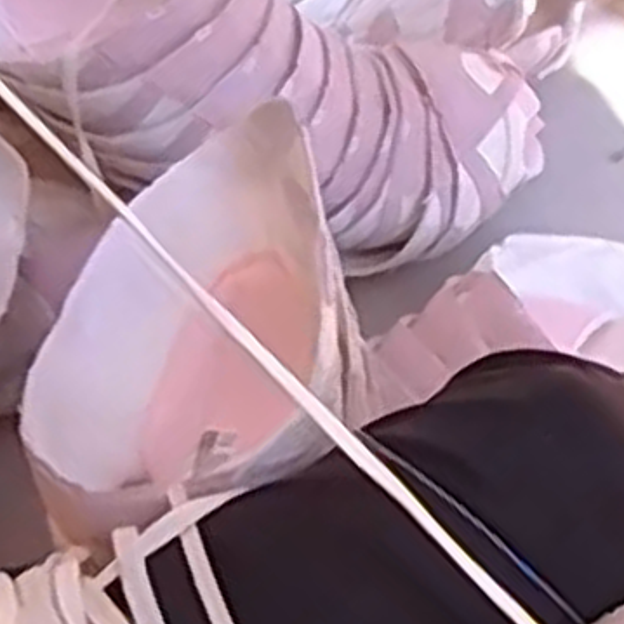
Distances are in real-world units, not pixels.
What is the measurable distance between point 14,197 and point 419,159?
244 millimetres

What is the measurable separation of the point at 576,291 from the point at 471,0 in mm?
210

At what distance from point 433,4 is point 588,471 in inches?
19.02

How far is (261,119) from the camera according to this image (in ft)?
1.89

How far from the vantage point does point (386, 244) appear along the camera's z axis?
78.6cm

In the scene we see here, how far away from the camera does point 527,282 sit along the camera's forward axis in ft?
2.54

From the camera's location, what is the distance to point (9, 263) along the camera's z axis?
0.70 metres

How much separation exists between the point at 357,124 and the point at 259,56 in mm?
81

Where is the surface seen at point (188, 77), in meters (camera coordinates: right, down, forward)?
(-0.071, -0.135, 0.690)

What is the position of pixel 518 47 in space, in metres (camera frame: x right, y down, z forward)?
(0.143, -0.184, 0.813)

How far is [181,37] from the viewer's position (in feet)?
2.25

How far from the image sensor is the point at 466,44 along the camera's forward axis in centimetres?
80.7

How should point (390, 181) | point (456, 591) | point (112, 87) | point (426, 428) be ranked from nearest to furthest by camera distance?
point (456, 591) → point (426, 428) → point (112, 87) → point (390, 181)

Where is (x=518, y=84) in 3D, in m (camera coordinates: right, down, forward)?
(0.135, -0.149, 0.764)

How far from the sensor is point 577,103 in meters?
0.89

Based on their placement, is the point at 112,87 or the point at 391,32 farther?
the point at 391,32

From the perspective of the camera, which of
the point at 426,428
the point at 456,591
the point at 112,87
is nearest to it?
the point at 456,591

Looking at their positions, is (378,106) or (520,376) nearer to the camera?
(520,376)

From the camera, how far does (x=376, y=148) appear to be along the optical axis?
753mm

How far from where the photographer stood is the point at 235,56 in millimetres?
690

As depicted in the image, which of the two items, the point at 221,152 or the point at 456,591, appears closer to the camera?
the point at 456,591

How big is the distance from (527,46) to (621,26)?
15.5 cm

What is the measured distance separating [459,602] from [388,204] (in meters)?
0.41
